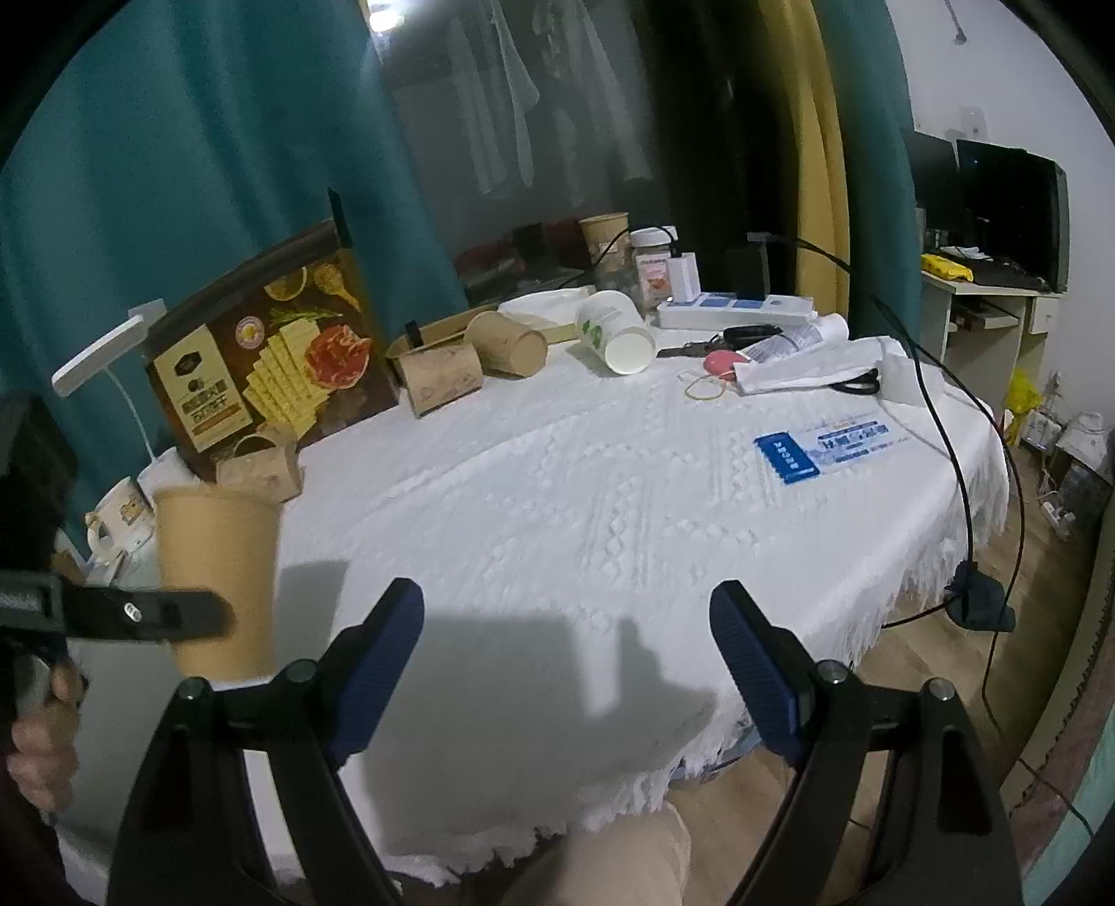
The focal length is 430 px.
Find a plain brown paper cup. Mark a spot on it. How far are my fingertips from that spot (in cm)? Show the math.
Where the fingertips would meet: at (567, 583), depth ≈ 12.9 cm
Plain brown paper cup: at (509, 347), depth ≈ 45.6 cm
Forward = object depth - fingertip depth = 45.6 - 12.9 = 32.7 cm
Right of the fingertips ≈ -6.1 cm
Down from the fingertips ≈ -16.7 cm
Distance = √(forward² + right² + down²) = √(32.7² + (-6.1)² + (-16.7)²) = 37.2 cm
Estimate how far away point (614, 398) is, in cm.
39.1
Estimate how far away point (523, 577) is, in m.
0.24
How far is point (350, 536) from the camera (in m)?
0.31
